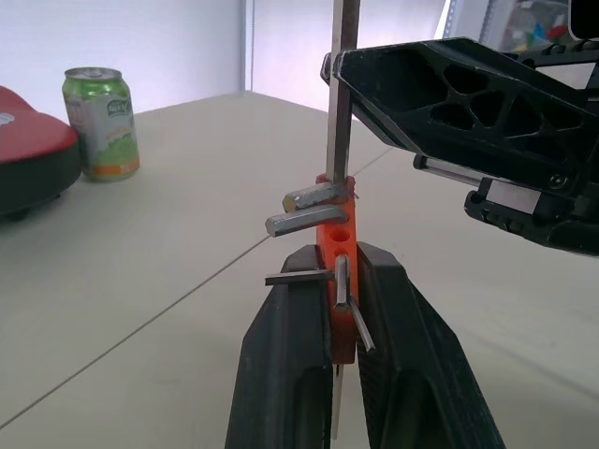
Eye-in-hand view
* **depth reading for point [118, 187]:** 41 centimeters.
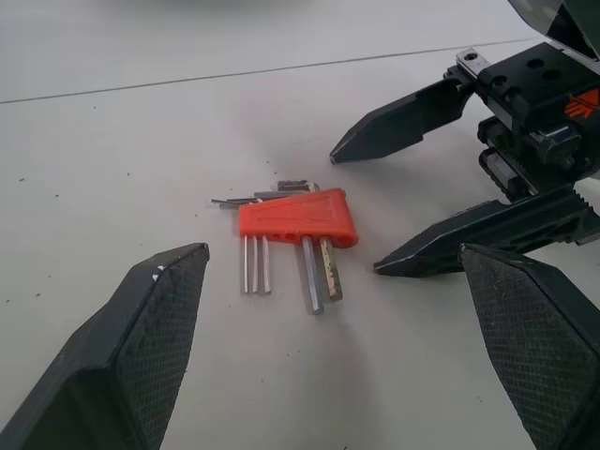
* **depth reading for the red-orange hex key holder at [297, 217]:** 17 centimeters.
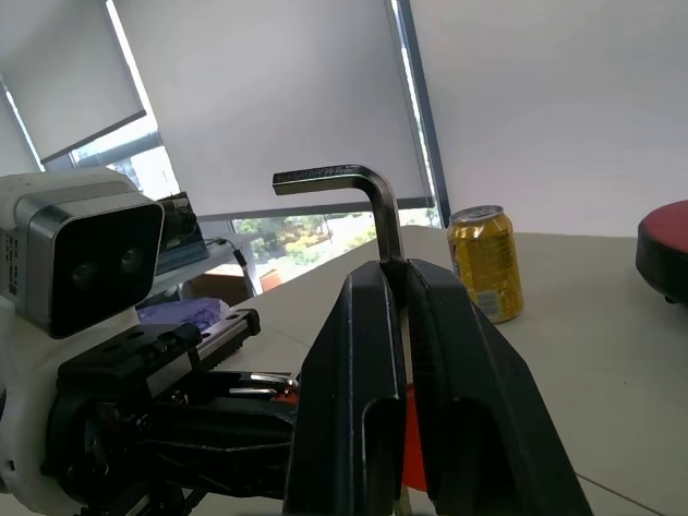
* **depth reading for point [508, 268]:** 43 centimeters.
